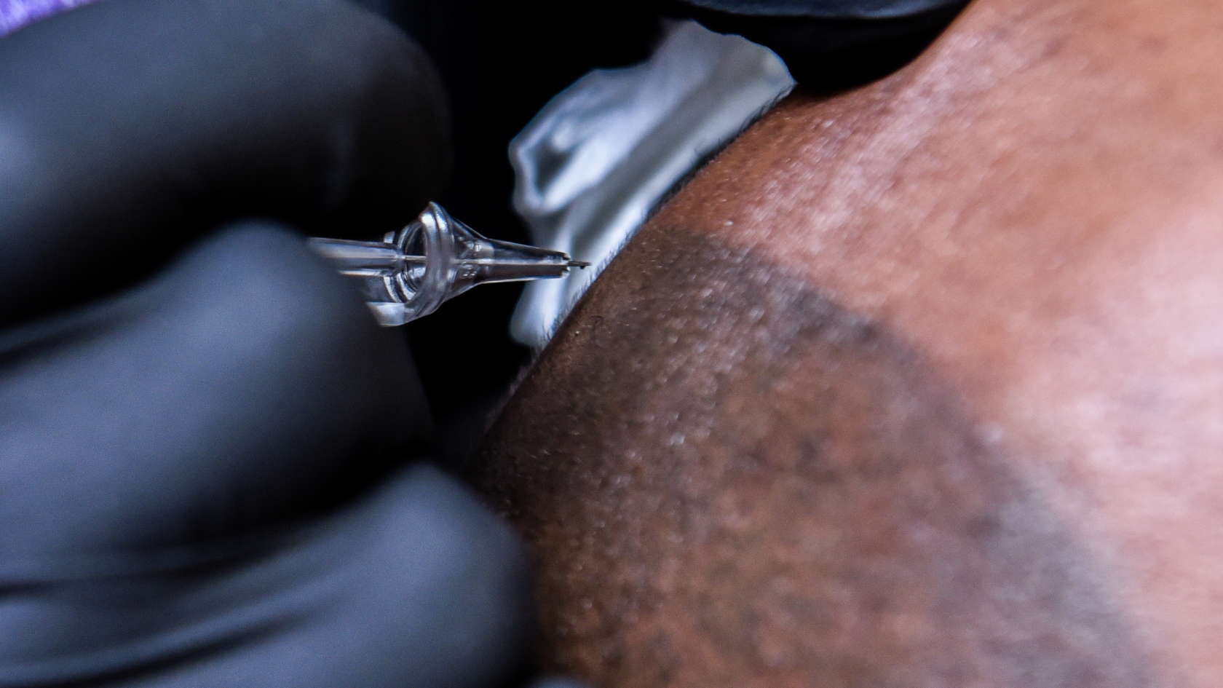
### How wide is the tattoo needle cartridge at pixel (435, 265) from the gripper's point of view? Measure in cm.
1.0

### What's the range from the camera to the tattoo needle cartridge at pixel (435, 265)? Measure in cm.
10.1

